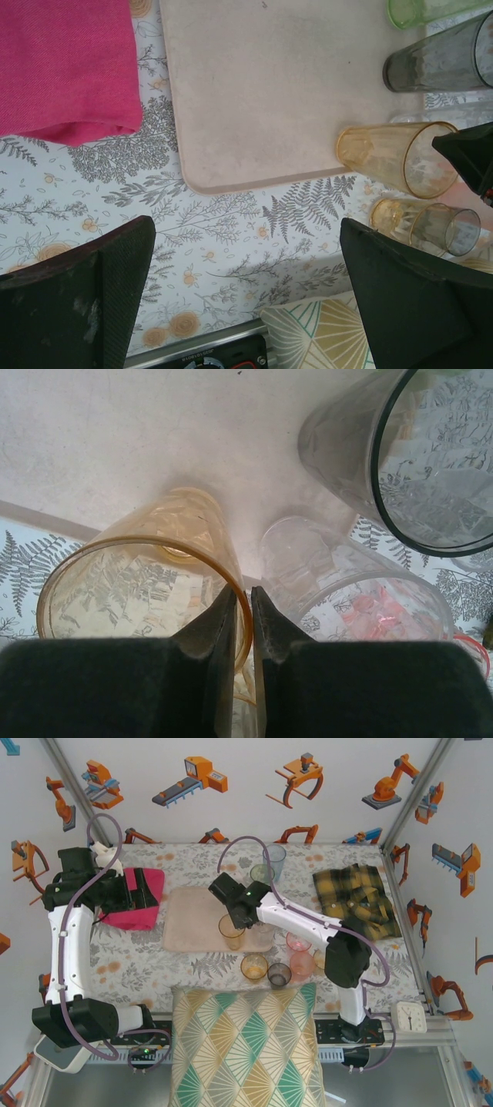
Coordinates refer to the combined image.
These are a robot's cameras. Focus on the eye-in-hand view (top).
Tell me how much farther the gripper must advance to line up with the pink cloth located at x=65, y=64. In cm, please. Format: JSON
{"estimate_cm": 17.9}

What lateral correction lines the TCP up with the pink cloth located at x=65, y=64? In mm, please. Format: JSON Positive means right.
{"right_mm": -169}

